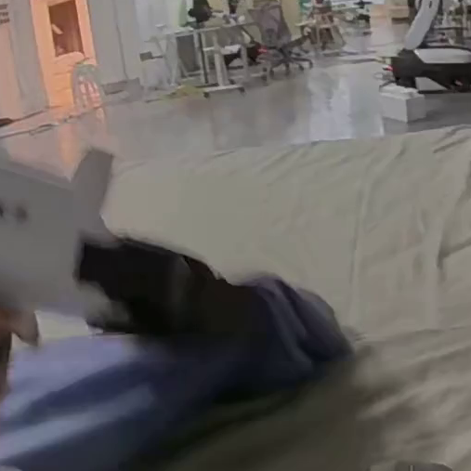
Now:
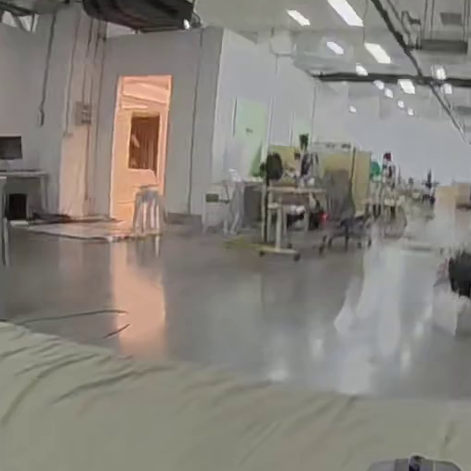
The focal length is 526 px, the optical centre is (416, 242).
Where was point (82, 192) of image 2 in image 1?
[16, 91]
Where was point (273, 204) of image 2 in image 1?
[208, 48]
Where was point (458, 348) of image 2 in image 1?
[411, 134]
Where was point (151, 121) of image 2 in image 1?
[68, 4]
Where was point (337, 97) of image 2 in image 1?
out of view
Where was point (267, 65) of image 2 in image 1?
out of view
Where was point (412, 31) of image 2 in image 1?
out of view
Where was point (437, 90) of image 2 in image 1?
out of view
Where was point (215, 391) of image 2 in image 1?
[183, 167]
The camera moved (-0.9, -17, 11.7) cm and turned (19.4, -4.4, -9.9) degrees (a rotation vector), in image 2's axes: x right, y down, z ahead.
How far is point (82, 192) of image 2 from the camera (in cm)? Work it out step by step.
Match in image 1: (16, 91)
Lens distortion: too large to triangulate
Estimated depth: about 679.6 cm
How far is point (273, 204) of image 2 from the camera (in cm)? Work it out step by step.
Match in image 1: (208, 48)
Lens distortion: too large to triangulate
Estimated depth: about 636.8 cm
